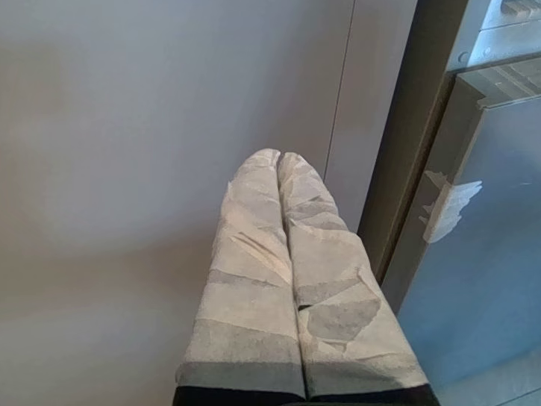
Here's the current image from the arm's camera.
What's the camera depth reading for point <160, 25>? (Unit: centimetres) 35.4 cm
Has point <409, 214> got more than 100 cm of space between it and the camera? (Y/N) N
Estimate how far from the lens point <58, 216> is. (Unit: centimetres) 43.9 cm
